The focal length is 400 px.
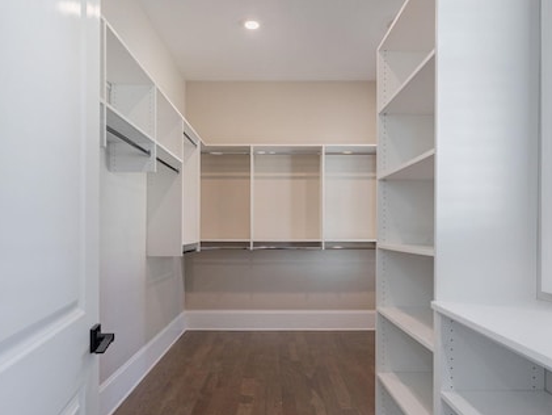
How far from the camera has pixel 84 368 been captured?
36.2 inches

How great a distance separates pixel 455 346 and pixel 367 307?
125 inches

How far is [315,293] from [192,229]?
5.35 feet

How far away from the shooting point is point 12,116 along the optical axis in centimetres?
62

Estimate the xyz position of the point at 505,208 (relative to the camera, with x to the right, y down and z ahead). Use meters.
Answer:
(0.76, 0.00, 1.33)

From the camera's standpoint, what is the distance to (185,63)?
398 cm

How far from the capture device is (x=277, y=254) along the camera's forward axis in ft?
14.3

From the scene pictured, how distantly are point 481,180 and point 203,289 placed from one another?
3.47m

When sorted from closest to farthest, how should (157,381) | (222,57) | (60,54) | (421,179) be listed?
(60,54)
(421,179)
(157,381)
(222,57)

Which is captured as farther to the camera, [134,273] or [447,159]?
[134,273]

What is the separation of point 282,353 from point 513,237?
258 cm

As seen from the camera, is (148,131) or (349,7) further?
(349,7)

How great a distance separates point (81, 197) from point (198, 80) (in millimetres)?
3754

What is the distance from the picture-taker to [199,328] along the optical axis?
425 cm

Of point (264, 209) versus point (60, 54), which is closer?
point (60, 54)

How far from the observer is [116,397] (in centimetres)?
241

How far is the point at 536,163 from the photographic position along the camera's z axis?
1.32 meters

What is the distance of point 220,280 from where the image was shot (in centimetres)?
433

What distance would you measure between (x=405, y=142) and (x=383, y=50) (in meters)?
0.48

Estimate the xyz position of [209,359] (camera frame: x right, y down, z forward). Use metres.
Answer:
(-0.57, 1.30, 3.34)

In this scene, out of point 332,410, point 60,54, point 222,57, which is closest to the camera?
point 60,54

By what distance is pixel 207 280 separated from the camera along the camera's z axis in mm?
4321

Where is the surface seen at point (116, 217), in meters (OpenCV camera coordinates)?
(-0.99, 0.07, 2.46)
